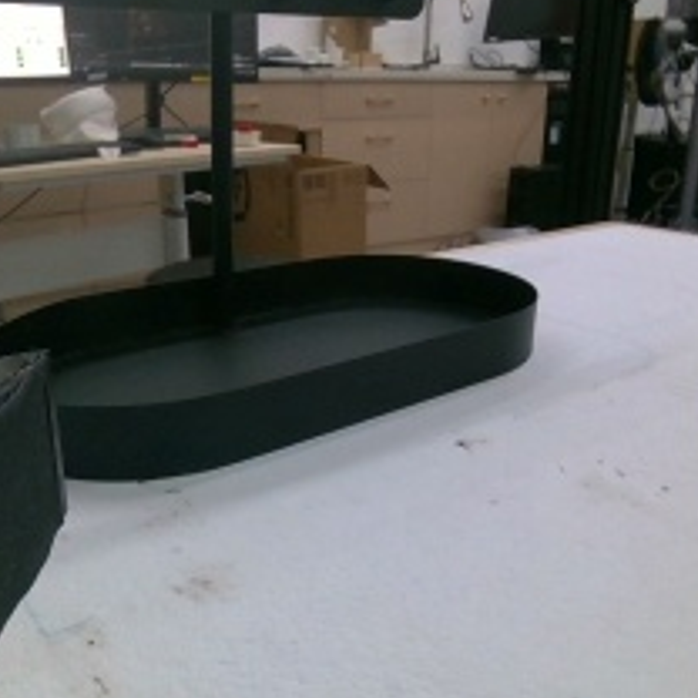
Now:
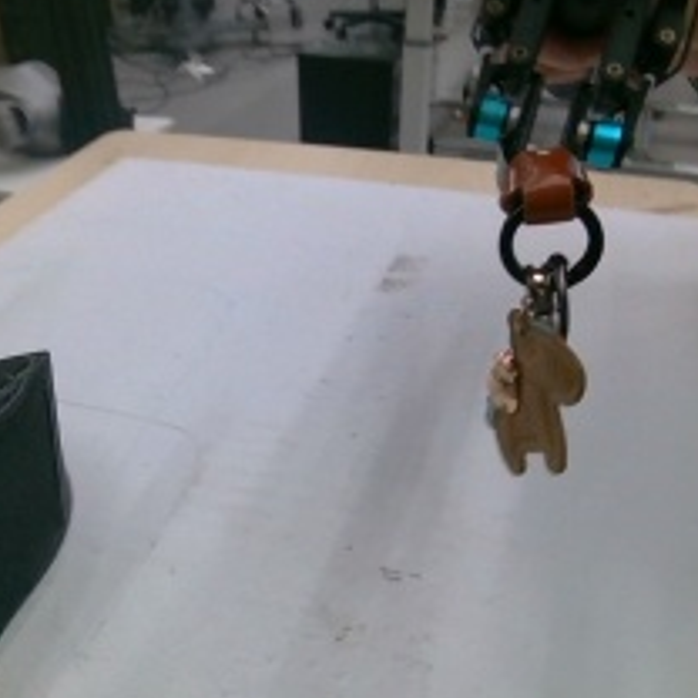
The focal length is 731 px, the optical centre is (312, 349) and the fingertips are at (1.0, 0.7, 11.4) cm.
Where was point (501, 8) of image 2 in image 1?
out of view
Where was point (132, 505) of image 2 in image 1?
[583, 366]
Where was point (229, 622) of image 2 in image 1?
[658, 434]
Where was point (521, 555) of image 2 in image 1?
out of view
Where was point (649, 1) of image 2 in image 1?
out of view
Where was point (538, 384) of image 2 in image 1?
out of view
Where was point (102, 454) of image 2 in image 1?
[562, 340]
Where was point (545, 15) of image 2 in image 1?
out of view
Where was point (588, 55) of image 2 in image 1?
out of view
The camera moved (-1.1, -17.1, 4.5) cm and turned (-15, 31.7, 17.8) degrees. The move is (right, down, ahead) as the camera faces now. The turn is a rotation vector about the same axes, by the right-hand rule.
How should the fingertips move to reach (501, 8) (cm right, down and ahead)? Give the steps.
Match in image 1: out of view, so can't triangulate
Estimated depth ~ 27.2 cm
Right of the camera = (x - centre x) * depth / focal length = (501 - 312) * 27.2 / 731 = 7.0 cm
Down from the camera = (y - centre y) * depth / focal length = (8 - 349) * 27.2 / 731 = -12.7 cm
From the fingertips = (right, down, depth) - fingertips = (7.0, -12.7, 27.2) - (1.0, 0.7, 11.4) = (6.0, -13.4, 15.8) cm
Would the fingertips close on that exact spot? no
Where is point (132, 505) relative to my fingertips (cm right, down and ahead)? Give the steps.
Match in image 1: (583, 366)
Lens distortion: small
Without the rotation = (583, 366) rotated by (15, -31.7, -17.8) degrees = (133, 152)
Shift in y = 152 - 505 = -353 px
Pixels from centre = 152 - 349 = -197 px
Depth = (focal length * move down - pixels from centre * move ahead) / shift = (731 * (-17.1) - (-197) * 4.5) / (-353) = (-12500.1 - (-886.5)) / (-353) = -11613.6 / (-353) = 32.9 cm
Right of the camera = (x - centre x) * depth / focal length = (132 - 312) * 32.9 / 731 = -8.1 cm
Down from the camera = (y - centre y) * depth / focal length = (505 - 349) * 32.9 / 731 = 7.0 cm
From the fingertips = (right, down, depth) - fingertips = (-8.1, 7.0, 32.9) - (1.0, 0.7, 11.4) = (-9.1, 6.3, 21.5) cm
Would the fingertips close on that exact spot? no
